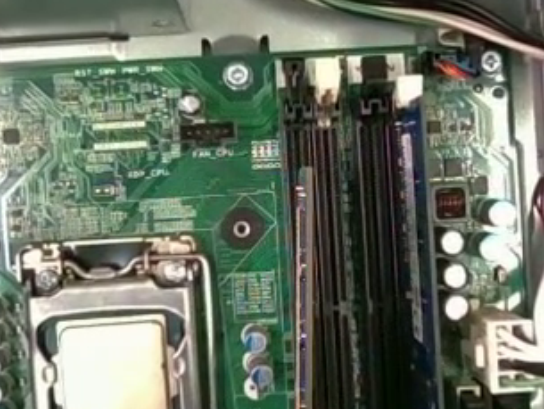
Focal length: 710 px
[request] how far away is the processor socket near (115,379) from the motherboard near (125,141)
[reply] 2.6 inches
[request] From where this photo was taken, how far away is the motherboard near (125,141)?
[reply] 7.9 inches
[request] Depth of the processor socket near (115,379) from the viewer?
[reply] 7.7 inches
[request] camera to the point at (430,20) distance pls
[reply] 7.8 inches
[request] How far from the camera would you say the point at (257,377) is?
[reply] 7.7 inches
